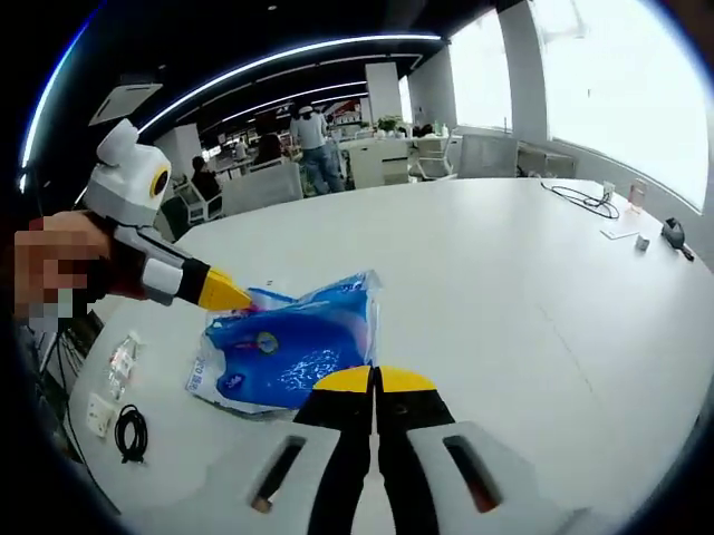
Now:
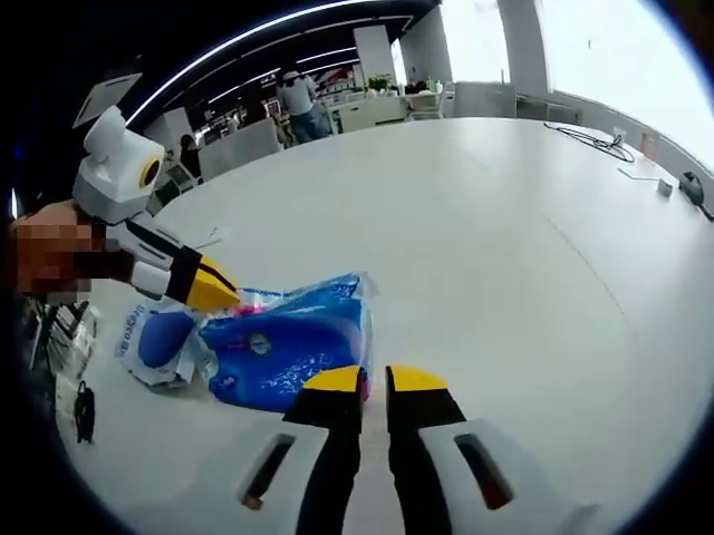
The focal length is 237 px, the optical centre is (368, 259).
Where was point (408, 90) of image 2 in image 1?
[415, 133]
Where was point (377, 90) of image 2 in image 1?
[386, 132]
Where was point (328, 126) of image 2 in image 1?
[337, 163]
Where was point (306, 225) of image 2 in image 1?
hidden
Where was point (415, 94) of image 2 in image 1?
[421, 137]
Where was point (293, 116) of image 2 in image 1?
[305, 150]
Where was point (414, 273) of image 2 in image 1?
[445, 334]
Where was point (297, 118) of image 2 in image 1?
[308, 152]
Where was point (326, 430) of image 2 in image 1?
on the gripper
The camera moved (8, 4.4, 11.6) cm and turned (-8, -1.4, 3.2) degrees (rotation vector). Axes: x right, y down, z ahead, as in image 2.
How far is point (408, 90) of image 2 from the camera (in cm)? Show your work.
Match in image 1: (415, 133)
Lens distortion: too large to triangulate
Depth by eye ≈ 251.3 cm
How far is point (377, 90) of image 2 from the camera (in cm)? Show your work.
Match in image 1: (386, 132)
Lens distortion: too large to triangulate
Depth by eye ≈ 251.2 cm
